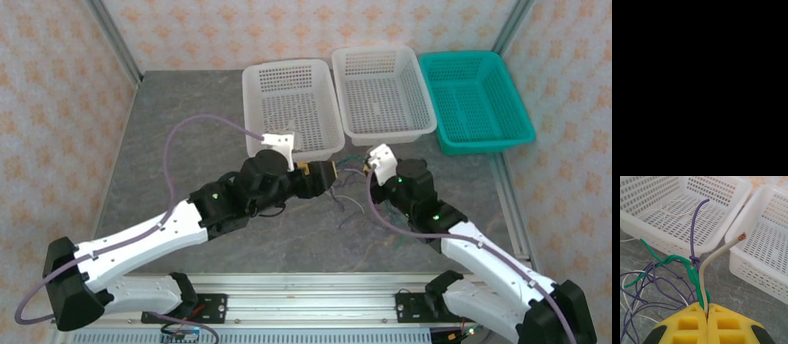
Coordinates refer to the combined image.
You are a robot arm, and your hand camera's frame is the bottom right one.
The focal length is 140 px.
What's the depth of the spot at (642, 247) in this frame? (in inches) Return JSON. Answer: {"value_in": 12.6}
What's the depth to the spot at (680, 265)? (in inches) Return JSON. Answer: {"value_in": 12.1}
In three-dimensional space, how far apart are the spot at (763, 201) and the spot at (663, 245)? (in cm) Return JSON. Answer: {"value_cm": 35.0}
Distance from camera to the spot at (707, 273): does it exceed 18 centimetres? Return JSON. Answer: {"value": true}
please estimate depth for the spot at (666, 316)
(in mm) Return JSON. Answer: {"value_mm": 241}
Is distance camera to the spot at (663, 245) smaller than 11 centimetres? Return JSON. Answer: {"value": false}
